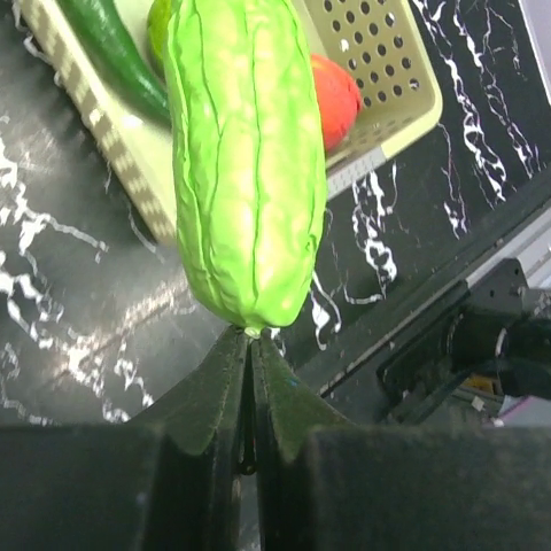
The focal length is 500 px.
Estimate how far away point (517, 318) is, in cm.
39.3
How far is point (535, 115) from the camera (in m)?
0.504
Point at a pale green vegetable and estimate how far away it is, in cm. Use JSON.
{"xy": [248, 149], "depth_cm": 12.4}
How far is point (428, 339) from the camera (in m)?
0.448
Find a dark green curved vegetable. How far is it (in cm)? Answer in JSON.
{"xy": [110, 56], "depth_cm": 29.0}
